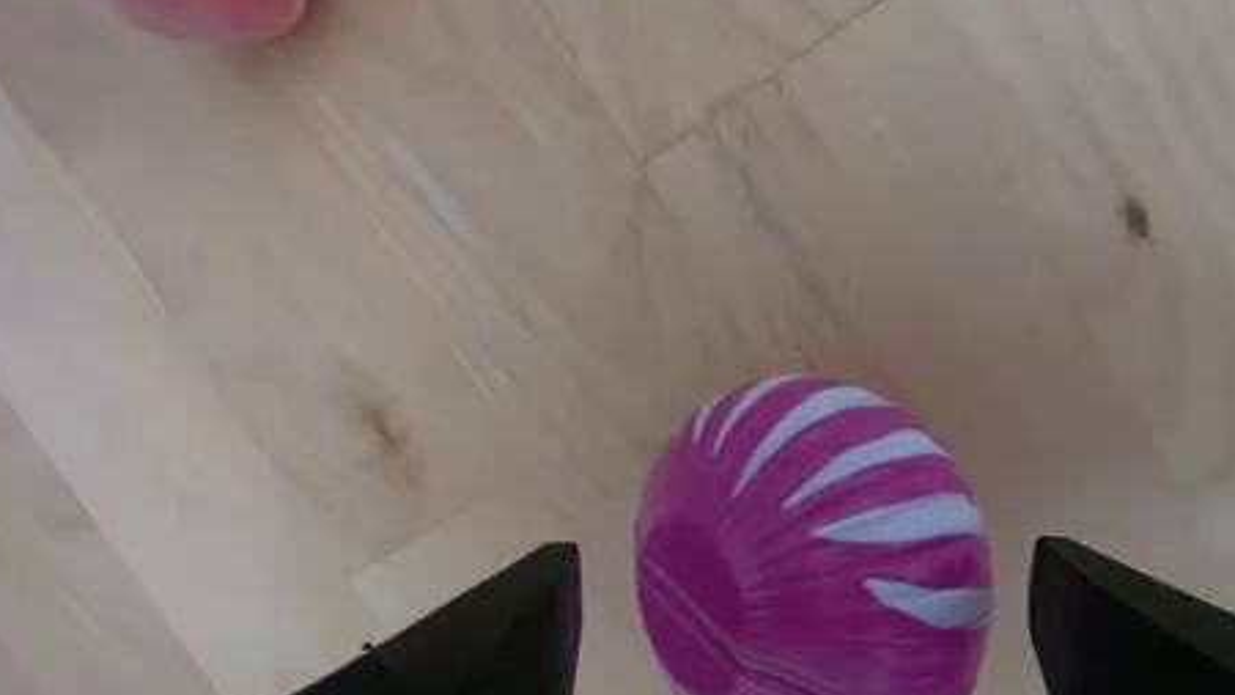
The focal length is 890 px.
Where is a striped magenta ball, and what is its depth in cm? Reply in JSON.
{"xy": [813, 575], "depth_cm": 10.2}
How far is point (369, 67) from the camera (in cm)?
14.7
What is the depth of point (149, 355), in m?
0.174
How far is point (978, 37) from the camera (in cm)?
12.6
